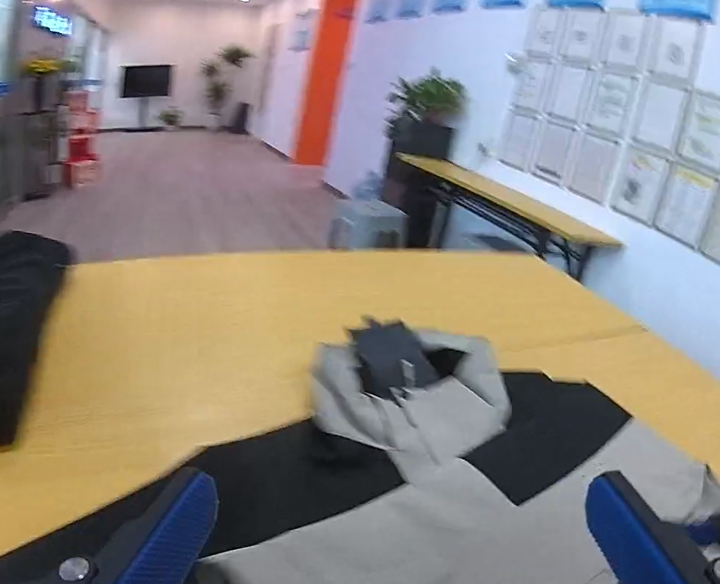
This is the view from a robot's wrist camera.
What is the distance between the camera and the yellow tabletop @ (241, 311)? The yellow tabletop @ (241, 311) sits 25.8 inches from the camera.
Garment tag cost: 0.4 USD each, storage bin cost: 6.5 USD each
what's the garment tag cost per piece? 0.4 USD
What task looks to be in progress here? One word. Folding
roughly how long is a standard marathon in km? About 42.2 km
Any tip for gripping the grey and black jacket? Pinch the fabric edge gently
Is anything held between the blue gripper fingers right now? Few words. No, nothing clearly gripped
